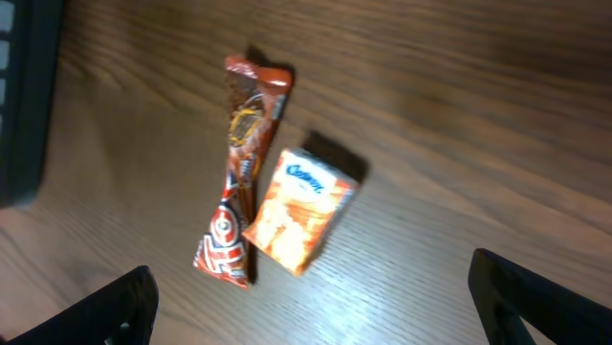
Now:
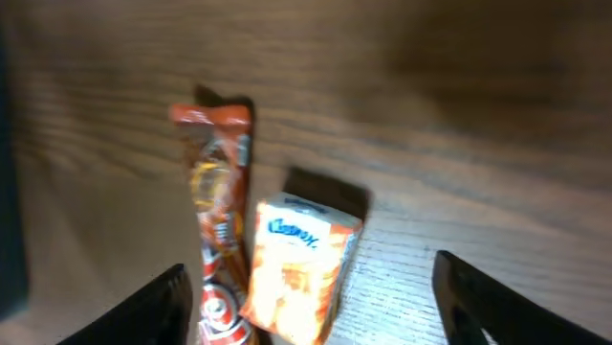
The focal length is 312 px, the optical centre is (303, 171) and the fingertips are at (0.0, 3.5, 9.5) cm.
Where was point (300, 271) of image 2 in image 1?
[302, 208]
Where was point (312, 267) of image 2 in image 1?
[312, 207]
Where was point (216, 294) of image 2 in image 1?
[227, 215]
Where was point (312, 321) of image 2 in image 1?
[301, 248]
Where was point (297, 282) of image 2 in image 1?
[298, 216]
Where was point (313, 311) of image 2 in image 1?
[304, 241]
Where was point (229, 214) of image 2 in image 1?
[254, 154]
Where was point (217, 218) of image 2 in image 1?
[244, 155]
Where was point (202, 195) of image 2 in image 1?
[237, 133]
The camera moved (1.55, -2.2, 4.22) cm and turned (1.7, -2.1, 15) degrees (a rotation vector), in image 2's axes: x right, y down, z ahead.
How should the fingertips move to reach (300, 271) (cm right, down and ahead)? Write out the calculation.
In image 1: (302, 208)
Lens distortion: small
With the camera's turn undone = (302, 208) rotated by (-1.7, 2.1, -15) degrees = (324, 215)
Parallax in y = 215 − 271 = -56 px
Pixels from centre = 215 − 171 = 44 px
Depth = (focal length × move down − pixels from centre × move ahead) ÷ parallax = (312 × (-2.2) − 44 × 4.22) ÷ (-56) = (-686.4 − 185.68) ÷ (-56) = -872.08 ÷ (-56) = 15.6 cm
Right of the camera = (x − centre x) × depth ÷ focal length = (300 − 303) × 15.6 ÷ 312 = -0.1 cm
Down from the camera = (y − centre y) × depth ÷ focal length = (271 − 171) × 15.6 ÷ 312 = 5.0 cm
Offset = (right, down, depth) − fingertips = (-0.1, 5.0, 15.6) − (0.0, 3.5, 9.5) = (-0.1, 1.5, 6.1) cm
Between the fingers? no
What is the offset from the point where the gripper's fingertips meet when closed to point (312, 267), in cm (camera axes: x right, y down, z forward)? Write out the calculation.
In image 1: (312, 207)
Lens distortion: small
With the camera's turn undone = (312, 207) rotated by (-1.7, 2.1, -15) degrees = (334, 211)
Parallax in y = 211 − 267 = -56 px
Pixels from centre = 211 − 171 = 40 px
Depth = (focal length × move down − pixels from centre × move ahead) ÷ parallax = (312 × (-2.2) − 40 × 4.22) ÷ (-56) = (-686.4 − 168.8) ÷ (-56) = -855.2 ÷ (-56) = 15.3 cm
Right of the camera = (x − centre x) × depth ÷ focal length = (312 − 303) × 15.3 ÷ 312 = 0.4 cm
Down from the camera = (y − centre y) × depth ÷ focal length = (267 − 171) × 15.3 ÷ 312 = 4.7 cm
Offset = (right, down, depth) − fingertips = (0.4, 4.7, 15.3) − (0.0, 3.5, 9.5) = (0.4, 1.2, 5.8) cm
Between the fingers? no
